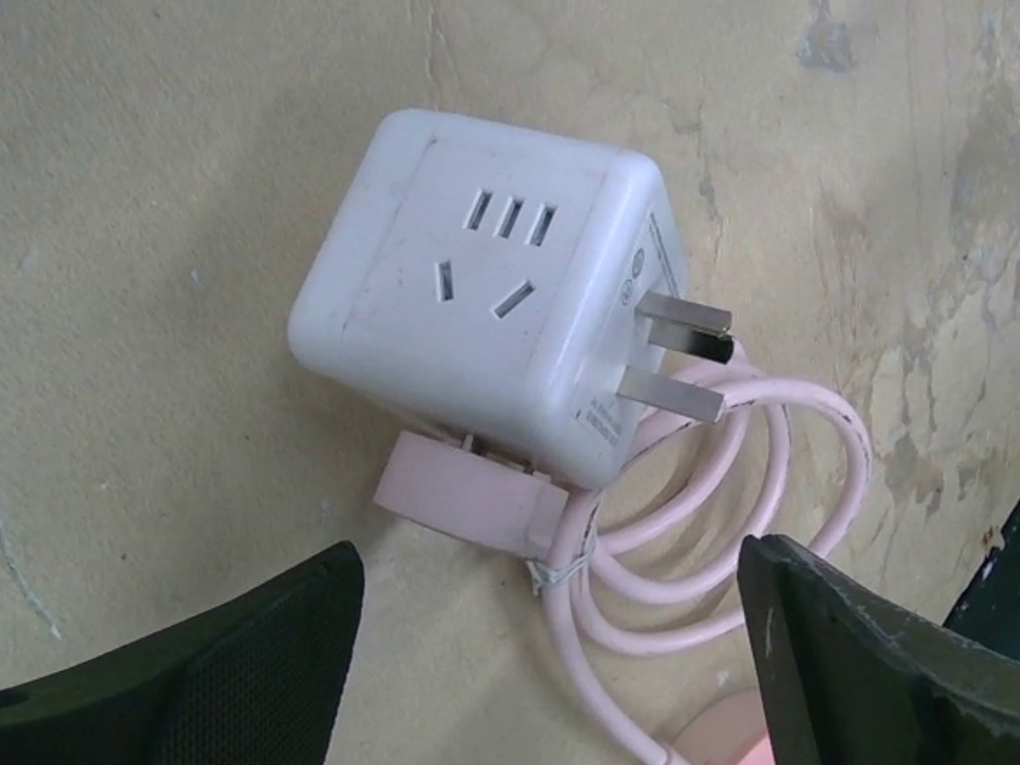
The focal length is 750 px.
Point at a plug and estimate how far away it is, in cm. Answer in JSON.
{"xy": [491, 306], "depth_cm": 12.7}
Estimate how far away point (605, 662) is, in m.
0.23
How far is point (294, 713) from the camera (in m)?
0.11
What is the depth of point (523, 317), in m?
0.12
